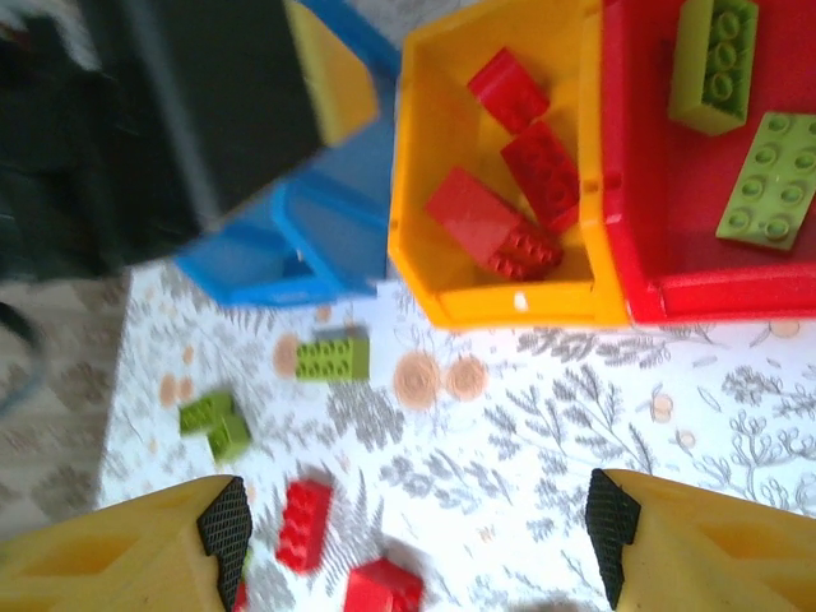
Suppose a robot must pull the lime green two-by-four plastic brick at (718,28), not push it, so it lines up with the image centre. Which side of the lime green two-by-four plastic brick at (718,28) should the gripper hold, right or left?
Left

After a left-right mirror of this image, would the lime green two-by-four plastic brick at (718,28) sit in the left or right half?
Left

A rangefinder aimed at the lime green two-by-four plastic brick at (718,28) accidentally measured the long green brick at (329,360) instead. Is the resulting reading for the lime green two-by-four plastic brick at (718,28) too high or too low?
Too high

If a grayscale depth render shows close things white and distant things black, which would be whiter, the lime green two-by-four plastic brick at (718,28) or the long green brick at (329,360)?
The lime green two-by-four plastic brick

